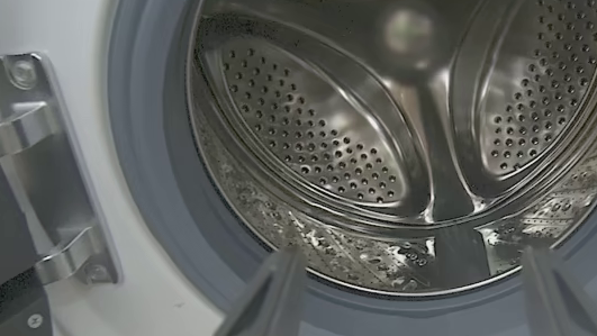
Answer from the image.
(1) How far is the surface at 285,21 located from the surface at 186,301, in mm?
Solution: Taking depth into account, the surface at 285,21 and the surface at 186,301 are 432 mm apart.
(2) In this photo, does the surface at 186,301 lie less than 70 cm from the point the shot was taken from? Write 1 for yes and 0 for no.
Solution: 1
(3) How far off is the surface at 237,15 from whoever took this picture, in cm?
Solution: Seen from the camera, the surface at 237,15 lies at a depth of 72.3 cm.
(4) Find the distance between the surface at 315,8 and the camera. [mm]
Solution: From the viewpoint of this photo, the surface at 315,8 is 712 mm away.
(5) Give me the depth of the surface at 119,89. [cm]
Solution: The distance from the camera to the surface at 119,89 is 33.2 cm.
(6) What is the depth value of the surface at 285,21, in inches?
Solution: Relative to the camera, the surface at 285,21 sits at a depth of 28.4 in.
